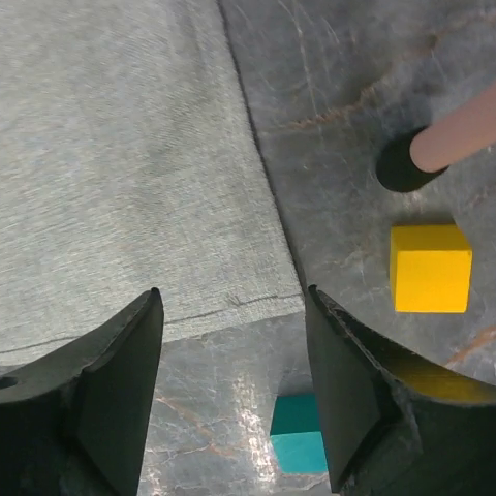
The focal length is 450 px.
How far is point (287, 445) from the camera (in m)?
0.206
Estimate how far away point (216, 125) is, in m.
0.177
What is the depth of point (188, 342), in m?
0.223
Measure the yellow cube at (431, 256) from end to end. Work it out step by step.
Real size ≈ 3.4 cm
Endpoints: (431, 224), (431, 312)
Size in pixels = 312 - 224 = 88 px
